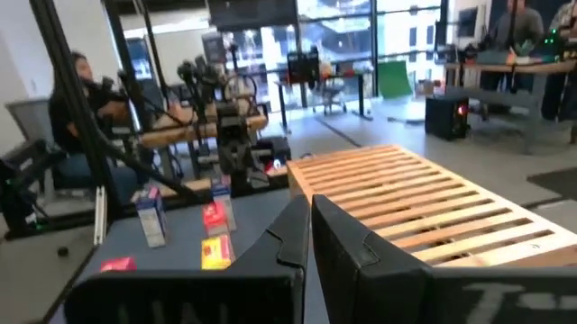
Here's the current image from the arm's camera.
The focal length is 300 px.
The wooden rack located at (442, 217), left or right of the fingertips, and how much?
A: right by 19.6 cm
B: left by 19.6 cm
A: right by 19.6 cm
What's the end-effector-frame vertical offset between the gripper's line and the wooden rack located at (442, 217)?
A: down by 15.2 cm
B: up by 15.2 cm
A: down by 15.2 cm
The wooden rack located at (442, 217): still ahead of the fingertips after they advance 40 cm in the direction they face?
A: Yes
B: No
B: No
